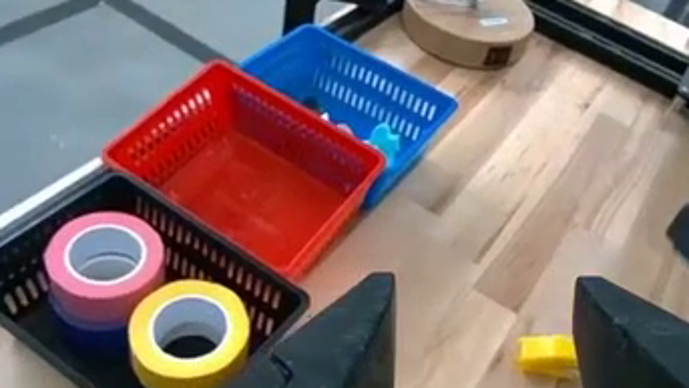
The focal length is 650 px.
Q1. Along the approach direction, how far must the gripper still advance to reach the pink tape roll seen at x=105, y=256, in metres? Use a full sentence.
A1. The axial distance from the jaws to the pink tape roll seen at x=105, y=256 is 0.245 m.

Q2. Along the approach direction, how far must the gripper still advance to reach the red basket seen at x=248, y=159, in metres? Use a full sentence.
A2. The axial distance from the jaws to the red basket seen at x=248, y=159 is 0.379 m.

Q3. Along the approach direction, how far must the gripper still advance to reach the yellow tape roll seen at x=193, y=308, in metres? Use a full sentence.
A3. The axial distance from the jaws to the yellow tape roll seen at x=193, y=308 is 0.219 m.

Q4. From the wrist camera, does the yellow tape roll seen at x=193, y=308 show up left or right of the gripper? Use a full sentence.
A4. Measured against the claw, the yellow tape roll seen at x=193, y=308 lies left.

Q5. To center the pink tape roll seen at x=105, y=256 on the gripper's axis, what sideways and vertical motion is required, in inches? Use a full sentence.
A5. To center the pink tape roll seen at x=105, y=256 on the tool axis, the gripper moves 7.8 in to the left and 4.0 in down.

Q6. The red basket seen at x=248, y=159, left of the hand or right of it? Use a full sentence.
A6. To line up with the red basket seen at x=248, y=159, the gripper must shift left.

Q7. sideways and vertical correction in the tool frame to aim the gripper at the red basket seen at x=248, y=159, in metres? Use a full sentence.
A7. The alignment correction needed for the red basket seen at x=248, y=159 in the gripper frame is 0.148 m to the left and 0.083 m down.

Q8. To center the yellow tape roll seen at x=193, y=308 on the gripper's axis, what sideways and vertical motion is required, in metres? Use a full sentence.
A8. To center the yellow tape roll seen at x=193, y=308 on the tool axis, the gripper moves 0.140 m to the left and 0.121 m down.

